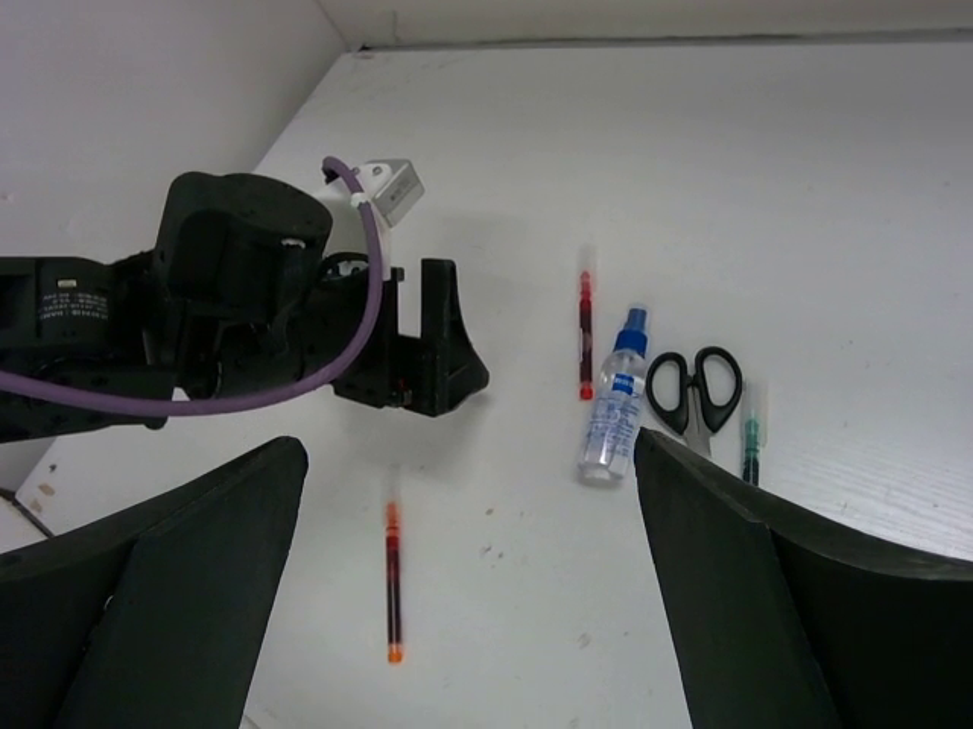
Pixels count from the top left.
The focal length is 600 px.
The approach depth from the fingertips to the bottle seen at (613, 426) is about 145 millimeters.
In the gripper's forward direction, the gap from the tips to the green pen measures 167 millimeters.
The TCP must translate sideways to align with the bottle seen at (613, 426), by 88 millimeters right.
